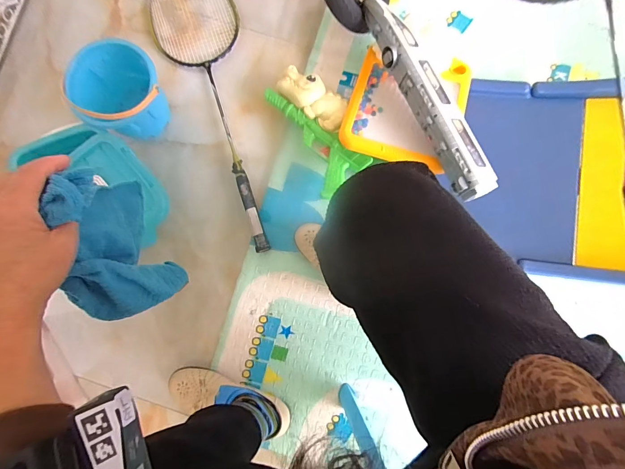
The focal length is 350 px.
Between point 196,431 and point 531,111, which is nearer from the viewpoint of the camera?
point 196,431

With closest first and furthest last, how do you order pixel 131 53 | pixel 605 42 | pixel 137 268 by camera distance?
pixel 137 268 → pixel 131 53 → pixel 605 42

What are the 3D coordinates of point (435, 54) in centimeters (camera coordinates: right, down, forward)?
(26.6, -39.0, 75.2)

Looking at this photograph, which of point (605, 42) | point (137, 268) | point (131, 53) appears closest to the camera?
point (137, 268)

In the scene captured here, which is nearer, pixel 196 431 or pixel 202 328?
pixel 196 431

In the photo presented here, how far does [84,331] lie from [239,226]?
0.409 meters

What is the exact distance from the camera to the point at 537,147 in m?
0.729

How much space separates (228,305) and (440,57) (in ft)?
2.276

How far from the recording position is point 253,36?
2.526 feet

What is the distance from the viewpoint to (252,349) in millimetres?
692

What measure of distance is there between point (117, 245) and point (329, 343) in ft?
1.495

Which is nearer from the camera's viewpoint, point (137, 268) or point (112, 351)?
point (137, 268)

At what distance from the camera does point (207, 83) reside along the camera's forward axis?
75.3 cm

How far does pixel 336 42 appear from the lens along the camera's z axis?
0.757 m

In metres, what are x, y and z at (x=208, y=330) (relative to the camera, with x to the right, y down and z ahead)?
(-0.210, 0.193, 0.701)

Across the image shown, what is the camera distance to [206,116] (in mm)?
742

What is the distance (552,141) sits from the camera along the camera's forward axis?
2.329ft

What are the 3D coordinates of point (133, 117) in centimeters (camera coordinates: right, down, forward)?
(-32.9, -21.4, 63.8)

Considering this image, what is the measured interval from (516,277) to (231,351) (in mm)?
567

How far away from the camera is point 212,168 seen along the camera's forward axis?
744mm

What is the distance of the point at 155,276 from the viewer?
418mm

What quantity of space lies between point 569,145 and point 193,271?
2.620 feet

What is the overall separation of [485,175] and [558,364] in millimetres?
455
